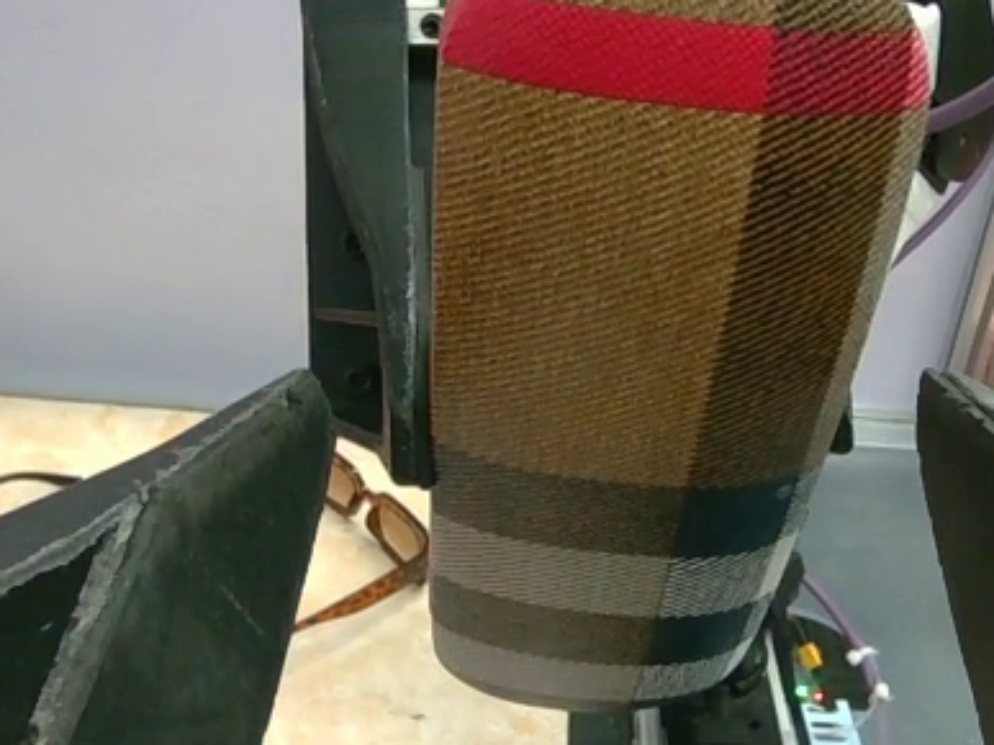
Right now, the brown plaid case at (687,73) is 55 mm from the gripper tips.
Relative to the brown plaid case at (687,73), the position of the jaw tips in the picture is lower.
